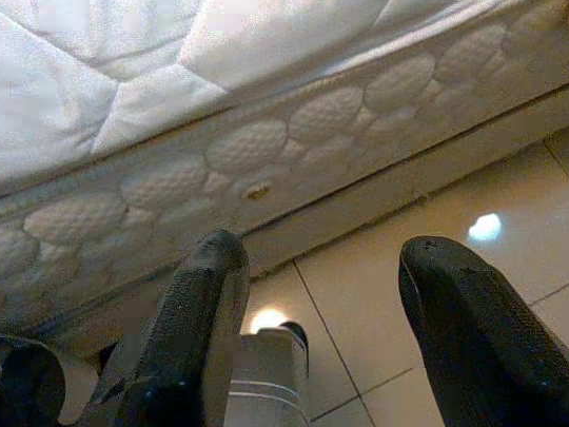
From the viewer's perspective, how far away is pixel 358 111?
0.36 meters

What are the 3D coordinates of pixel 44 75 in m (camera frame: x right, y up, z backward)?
(-0.129, 0.074, -0.231)

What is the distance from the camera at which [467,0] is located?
315 mm

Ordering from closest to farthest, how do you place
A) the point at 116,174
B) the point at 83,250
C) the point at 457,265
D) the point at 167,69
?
the point at 457,265 < the point at 167,69 < the point at 116,174 < the point at 83,250

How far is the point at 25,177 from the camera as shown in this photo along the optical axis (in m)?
0.26

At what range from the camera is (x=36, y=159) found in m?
0.25

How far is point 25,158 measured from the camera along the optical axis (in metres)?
0.25

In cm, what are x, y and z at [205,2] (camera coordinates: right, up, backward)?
(-4.4, 11.8, -23.9)

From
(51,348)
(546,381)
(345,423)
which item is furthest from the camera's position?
(345,423)

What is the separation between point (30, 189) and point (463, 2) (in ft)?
1.08

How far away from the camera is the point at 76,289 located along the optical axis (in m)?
0.41

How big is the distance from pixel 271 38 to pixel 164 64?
6.6 cm

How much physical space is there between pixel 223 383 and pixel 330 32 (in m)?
0.25

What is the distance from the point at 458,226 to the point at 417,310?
2.332 feet

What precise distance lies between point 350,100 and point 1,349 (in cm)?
40.5

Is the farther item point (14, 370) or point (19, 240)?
point (14, 370)

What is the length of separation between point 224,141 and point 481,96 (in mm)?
304

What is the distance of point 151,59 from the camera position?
24.1cm

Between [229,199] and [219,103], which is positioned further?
[229,199]

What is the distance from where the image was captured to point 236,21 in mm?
246

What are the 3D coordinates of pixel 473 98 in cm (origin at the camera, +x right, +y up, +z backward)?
(20.3, 12.3, -45.1)

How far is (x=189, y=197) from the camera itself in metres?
0.35

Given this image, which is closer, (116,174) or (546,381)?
(546,381)
